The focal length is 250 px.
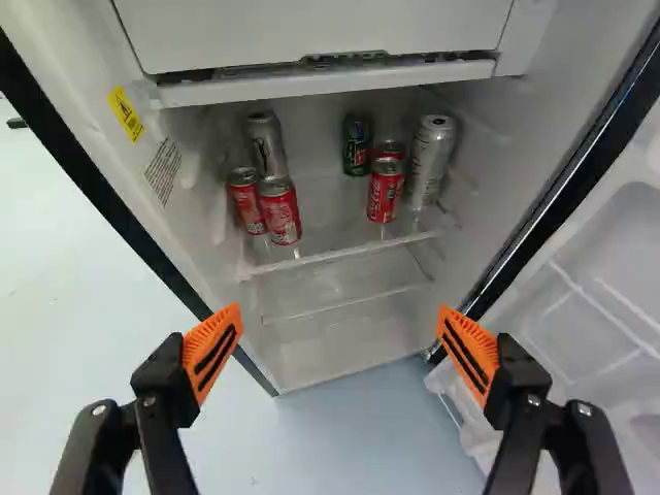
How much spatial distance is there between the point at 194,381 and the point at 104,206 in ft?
0.501

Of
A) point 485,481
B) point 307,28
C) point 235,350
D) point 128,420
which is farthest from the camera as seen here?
point 485,481

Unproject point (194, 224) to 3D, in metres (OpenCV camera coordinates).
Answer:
(-0.156, -0.035, 0.263)

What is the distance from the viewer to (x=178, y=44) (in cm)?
18.1

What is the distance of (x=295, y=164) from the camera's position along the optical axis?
0.526m

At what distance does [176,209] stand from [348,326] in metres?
0.550

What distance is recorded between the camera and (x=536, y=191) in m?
0.293

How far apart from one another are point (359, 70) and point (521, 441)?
0.293 metres

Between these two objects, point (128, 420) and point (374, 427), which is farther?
point (374, 427)

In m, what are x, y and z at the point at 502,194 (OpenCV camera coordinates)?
(0.227, -0.087, 0.341)

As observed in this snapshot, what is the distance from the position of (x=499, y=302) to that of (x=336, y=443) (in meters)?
0.467

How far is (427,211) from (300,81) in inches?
13.31

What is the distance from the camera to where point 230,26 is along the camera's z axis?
0.181m

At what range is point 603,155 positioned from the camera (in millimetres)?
219

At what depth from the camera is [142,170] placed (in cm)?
18.6

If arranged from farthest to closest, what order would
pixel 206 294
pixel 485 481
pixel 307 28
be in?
pixel 485 481, pixel 206 294, pixel 307 28

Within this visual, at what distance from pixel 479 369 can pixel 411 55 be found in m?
0.294

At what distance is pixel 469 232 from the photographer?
1.378 ft

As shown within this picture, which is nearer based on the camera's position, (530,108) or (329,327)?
(530,108)

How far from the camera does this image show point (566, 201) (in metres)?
0.263

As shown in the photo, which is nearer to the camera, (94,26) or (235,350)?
(94,26)

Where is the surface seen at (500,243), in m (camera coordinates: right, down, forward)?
(0.237, -0.019, 0.362)

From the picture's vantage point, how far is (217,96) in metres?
0.222
